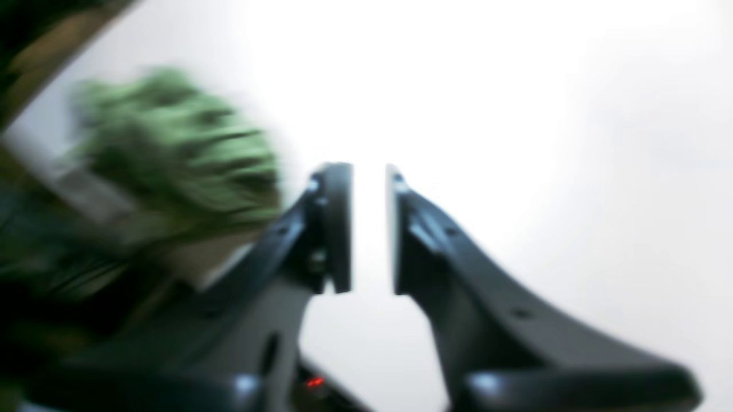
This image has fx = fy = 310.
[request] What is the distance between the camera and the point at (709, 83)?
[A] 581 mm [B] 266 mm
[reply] B
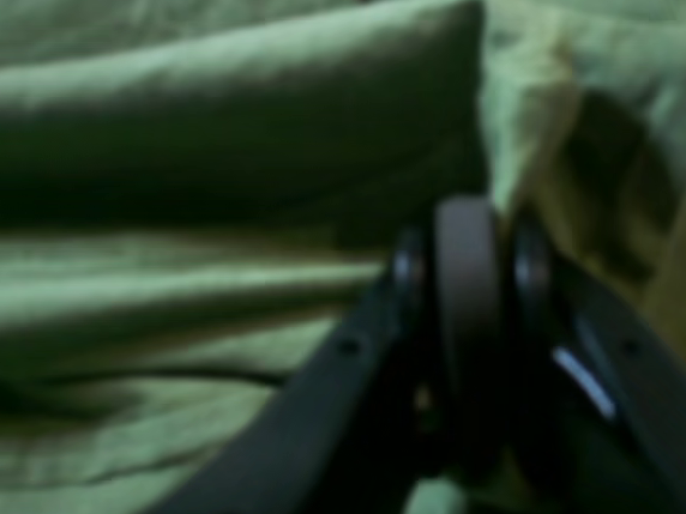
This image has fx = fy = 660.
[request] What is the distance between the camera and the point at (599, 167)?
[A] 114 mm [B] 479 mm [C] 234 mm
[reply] A
